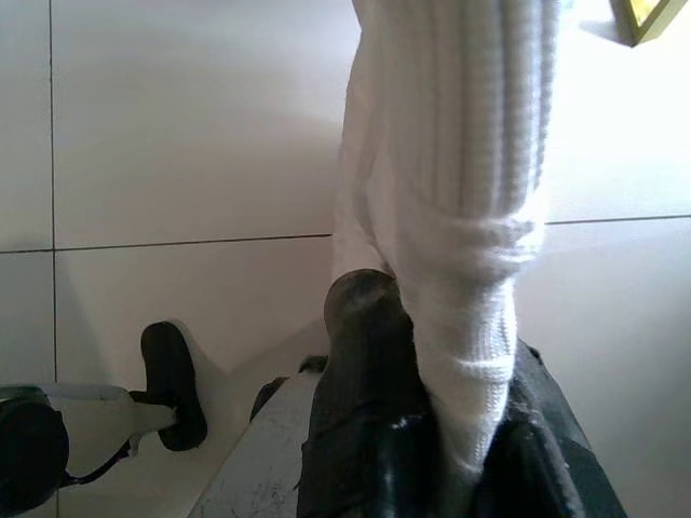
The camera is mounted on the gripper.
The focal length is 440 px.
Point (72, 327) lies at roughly 0.611 m from the camera.
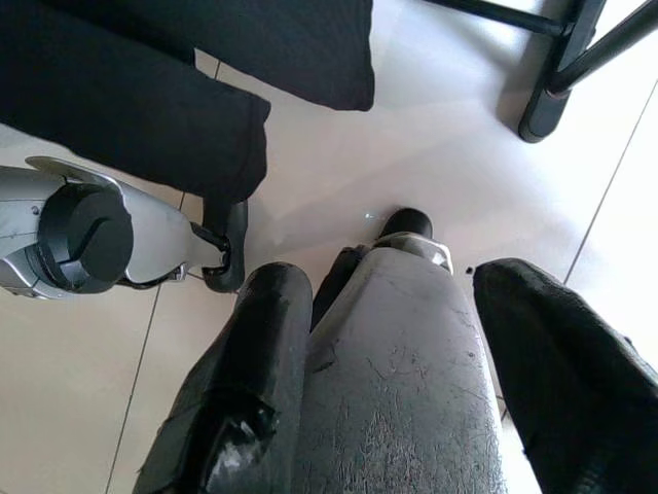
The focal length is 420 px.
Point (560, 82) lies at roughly 0.448 m from the camera.
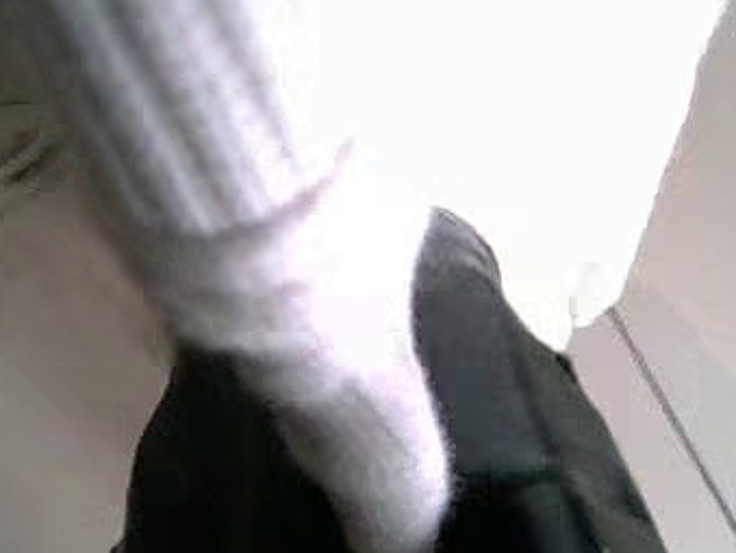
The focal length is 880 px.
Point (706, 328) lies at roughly 0.601 m from the camera.
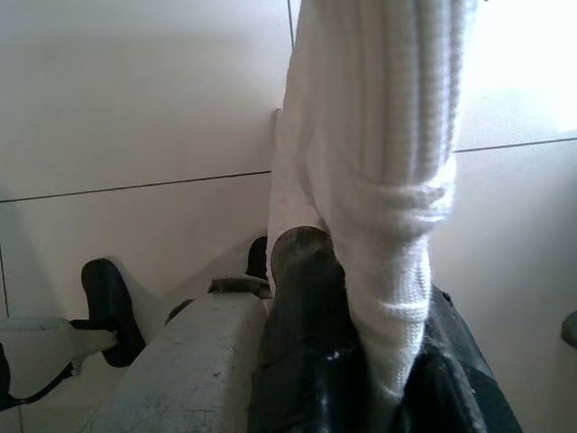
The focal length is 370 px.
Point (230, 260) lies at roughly 0.614 m from the camera.
